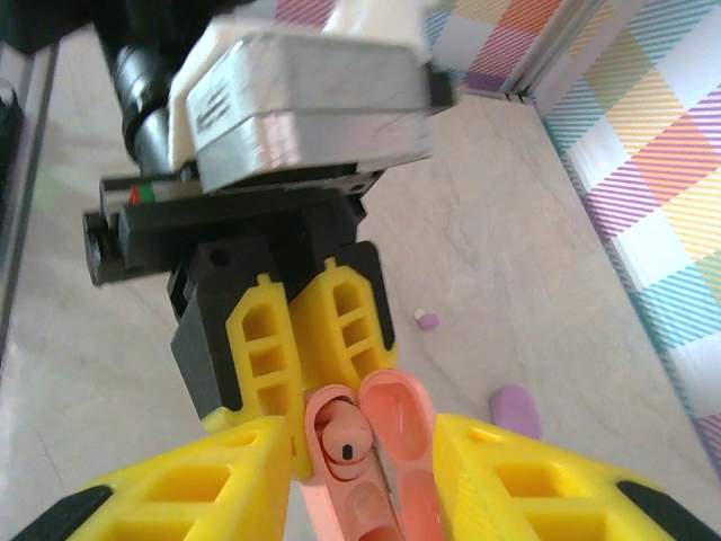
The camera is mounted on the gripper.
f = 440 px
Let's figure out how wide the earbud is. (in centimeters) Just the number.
1.6

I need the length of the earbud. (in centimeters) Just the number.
2.3

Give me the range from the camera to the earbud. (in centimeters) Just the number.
13.2

